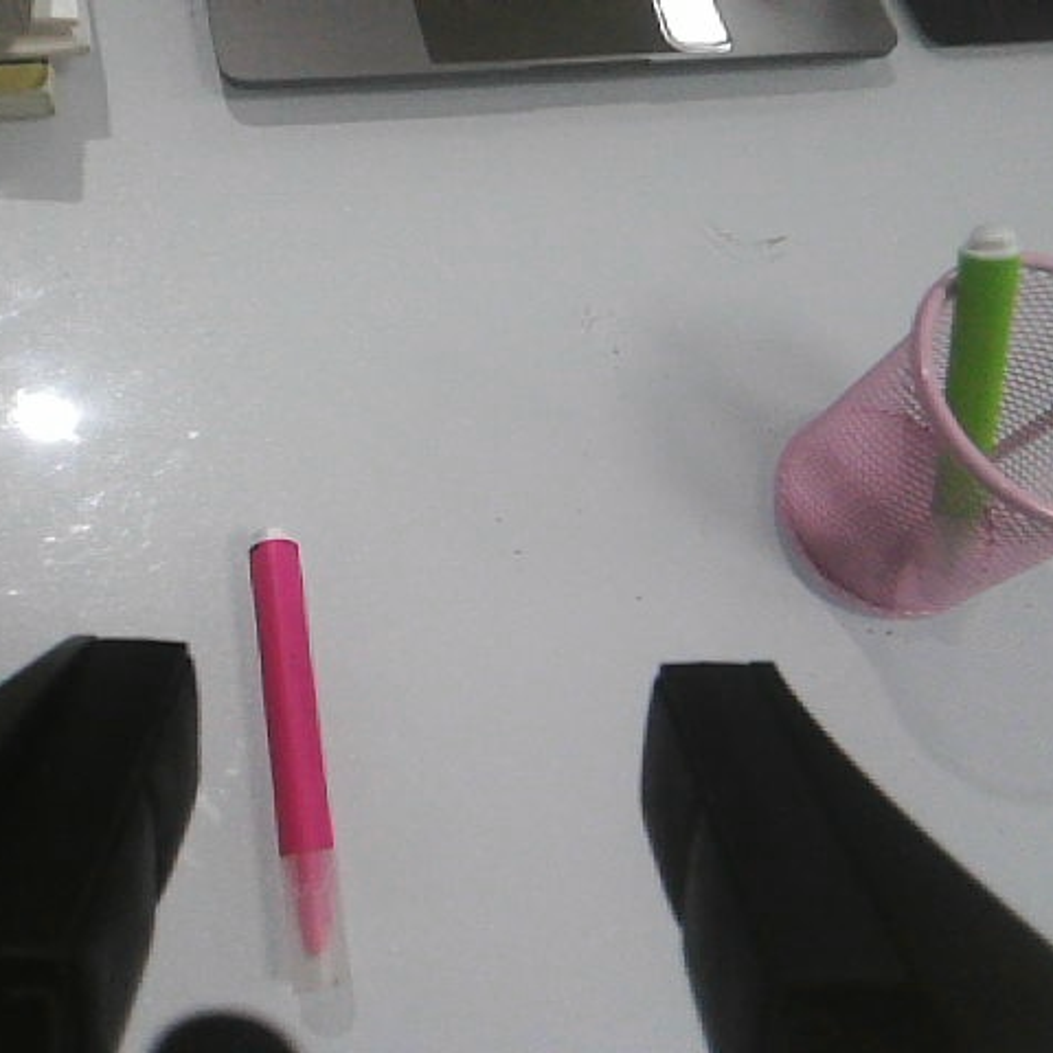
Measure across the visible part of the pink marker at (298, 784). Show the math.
Real size ≈ 13.0 cm
Opposite edges: (269, 532), (322, 983)
Apparent size = sqrt((322 - 269)^2 + (983 - 532)^2) = 454 px
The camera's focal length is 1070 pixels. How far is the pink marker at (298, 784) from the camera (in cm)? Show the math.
Distance from the camera = focal length * real size / apparent size = 1070 * 13.0 / 454 = 30.6 cm
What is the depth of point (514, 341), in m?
0.399
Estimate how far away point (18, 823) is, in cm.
8.5
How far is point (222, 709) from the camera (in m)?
0.328
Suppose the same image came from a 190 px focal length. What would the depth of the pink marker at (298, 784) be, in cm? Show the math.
Distance from the camera = focal length * real size / apparent size = 190 * 13.0 / 454 = 5.4 cm
